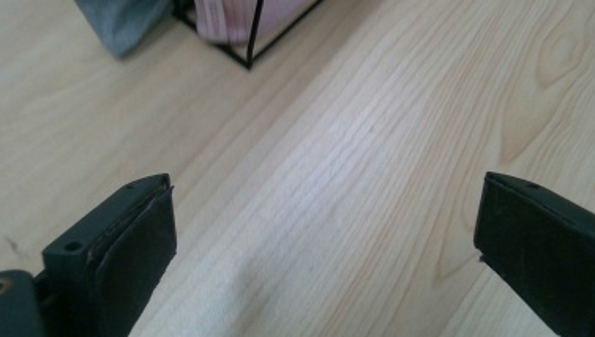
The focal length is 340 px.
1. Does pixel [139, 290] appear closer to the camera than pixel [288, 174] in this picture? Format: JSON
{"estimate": true}
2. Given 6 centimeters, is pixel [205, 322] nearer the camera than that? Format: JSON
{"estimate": false}
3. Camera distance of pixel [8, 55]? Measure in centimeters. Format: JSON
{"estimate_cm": 20.8}
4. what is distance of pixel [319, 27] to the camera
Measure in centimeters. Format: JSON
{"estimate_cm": 21.3}
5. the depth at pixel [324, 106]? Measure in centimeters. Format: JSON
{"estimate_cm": 19.2}
